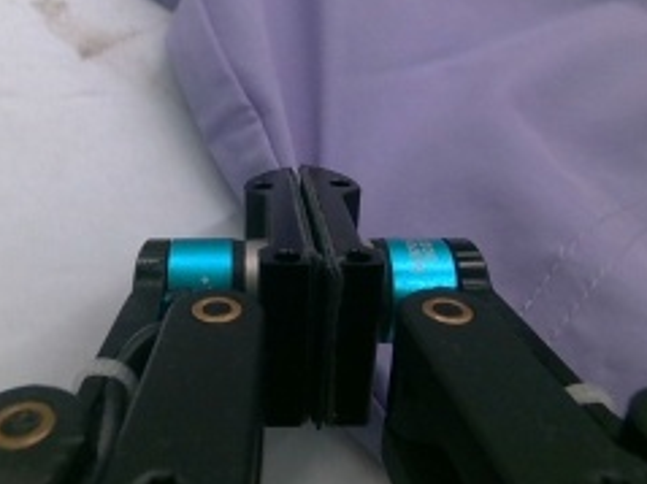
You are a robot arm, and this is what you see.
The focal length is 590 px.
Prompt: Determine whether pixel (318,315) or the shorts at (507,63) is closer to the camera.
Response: Pixel (318,315).

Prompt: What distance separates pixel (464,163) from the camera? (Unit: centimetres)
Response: 12.7cm.

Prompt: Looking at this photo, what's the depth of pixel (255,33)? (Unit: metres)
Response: 0.123m.

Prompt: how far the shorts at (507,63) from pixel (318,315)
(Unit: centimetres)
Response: 10.3cm.

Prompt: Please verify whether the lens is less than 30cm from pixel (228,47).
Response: Yes.

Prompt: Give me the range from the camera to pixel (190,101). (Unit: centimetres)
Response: 12.0cm.

